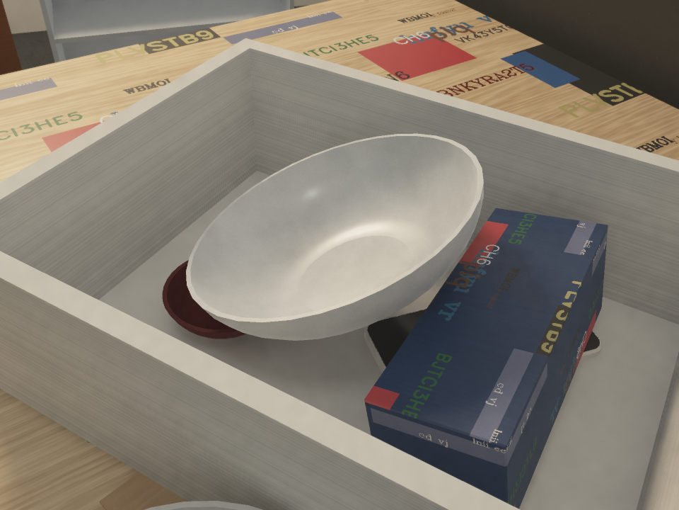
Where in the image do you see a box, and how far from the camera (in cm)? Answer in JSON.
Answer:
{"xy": [495, 352], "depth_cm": 37.0}

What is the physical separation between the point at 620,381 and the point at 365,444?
0.250 m

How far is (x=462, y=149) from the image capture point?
1.439 feet

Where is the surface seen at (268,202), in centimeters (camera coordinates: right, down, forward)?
(-5.2, -3.9, 50.9)

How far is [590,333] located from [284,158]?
29.1 cm

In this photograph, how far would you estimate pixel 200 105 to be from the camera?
0.526m

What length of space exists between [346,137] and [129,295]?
0.207m

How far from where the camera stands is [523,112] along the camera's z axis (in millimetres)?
738

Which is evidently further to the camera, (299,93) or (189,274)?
(299,93)

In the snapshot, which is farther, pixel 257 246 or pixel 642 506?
pixel 257 246

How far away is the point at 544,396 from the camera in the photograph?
0.373m

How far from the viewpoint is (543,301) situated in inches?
15.65

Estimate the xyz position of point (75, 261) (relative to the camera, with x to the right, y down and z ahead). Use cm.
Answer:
(-17.7, 0.4, 46.6)

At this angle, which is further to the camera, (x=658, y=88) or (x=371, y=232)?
(x=658, y=88)

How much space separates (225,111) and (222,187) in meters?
0.068

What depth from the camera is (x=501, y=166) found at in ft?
1.639

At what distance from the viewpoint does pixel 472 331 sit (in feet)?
1.267

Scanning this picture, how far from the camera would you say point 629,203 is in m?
0.465
